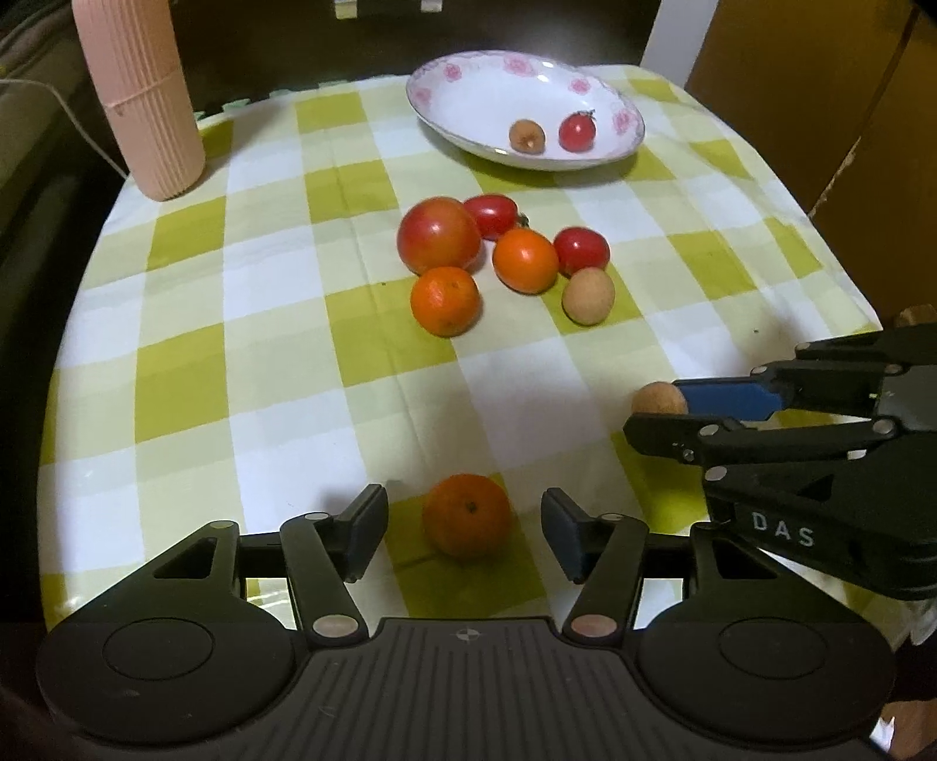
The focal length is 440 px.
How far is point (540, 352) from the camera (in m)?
0.215
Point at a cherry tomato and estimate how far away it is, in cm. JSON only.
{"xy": [577, 130], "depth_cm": 26.6}
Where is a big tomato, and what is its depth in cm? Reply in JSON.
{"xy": [437, 233], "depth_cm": 19.9}
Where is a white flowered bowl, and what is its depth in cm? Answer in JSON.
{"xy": [469, 96], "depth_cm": 30.1}
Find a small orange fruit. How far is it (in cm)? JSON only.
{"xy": [467, 511], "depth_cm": 15.2}
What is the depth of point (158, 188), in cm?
22.2
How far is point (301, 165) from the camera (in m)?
0.260
